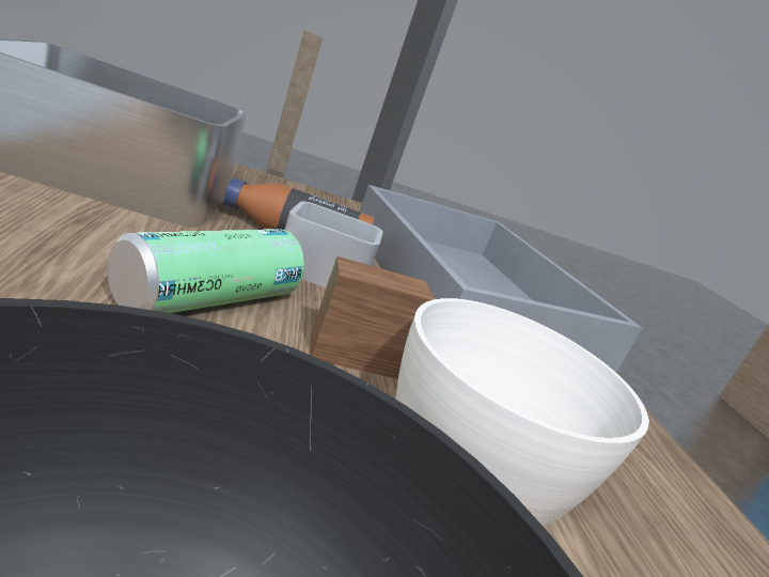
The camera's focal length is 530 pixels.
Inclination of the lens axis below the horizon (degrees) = 21 deg
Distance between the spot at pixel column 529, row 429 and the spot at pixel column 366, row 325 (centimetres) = 14.5 centimetres
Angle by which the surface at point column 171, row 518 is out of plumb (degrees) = 42 deg
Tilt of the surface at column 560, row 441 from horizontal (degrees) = 88 deg
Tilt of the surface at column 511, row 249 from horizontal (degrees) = 90 deg
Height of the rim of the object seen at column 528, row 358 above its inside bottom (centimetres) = 6.6 centimetres
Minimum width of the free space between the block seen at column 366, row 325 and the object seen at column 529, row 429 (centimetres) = 0.7 centimetres
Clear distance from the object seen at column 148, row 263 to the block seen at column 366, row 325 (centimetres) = 3.9 centimetres
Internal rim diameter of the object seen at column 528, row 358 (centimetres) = 13.4 centimetres
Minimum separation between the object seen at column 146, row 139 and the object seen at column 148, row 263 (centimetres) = 9.9 centimetres
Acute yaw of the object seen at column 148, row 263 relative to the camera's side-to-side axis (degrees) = 53 deg
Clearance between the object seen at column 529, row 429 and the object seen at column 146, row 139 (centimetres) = 26.7 centimetres
